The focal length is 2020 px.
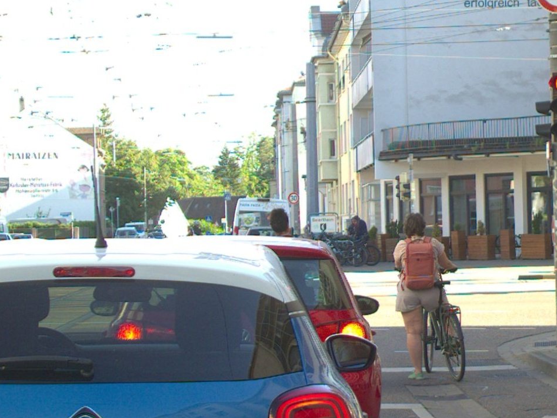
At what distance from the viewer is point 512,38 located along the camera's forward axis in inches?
2909

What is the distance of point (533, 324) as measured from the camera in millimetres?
28508

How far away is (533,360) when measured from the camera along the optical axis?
22634 mm

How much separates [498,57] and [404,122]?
4.15 metres

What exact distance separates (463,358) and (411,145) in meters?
53.6

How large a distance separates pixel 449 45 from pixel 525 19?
9.69ft

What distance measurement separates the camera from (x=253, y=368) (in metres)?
5.71

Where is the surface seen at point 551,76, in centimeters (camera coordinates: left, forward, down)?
(-1005, 7391, -483)

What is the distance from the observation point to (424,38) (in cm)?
7399

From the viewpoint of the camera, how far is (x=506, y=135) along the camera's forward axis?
7376cm

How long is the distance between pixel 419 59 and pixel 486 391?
55.4m

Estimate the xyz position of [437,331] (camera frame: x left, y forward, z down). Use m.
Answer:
(-1.61, 20.35, 1.23)

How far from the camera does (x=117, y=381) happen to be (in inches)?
223

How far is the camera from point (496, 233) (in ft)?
222

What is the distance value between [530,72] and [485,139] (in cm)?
650

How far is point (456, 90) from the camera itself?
2905 inches

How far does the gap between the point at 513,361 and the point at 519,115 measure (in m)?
52.1

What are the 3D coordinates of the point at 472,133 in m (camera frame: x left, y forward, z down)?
(-7.12, 73.82, -2.76)
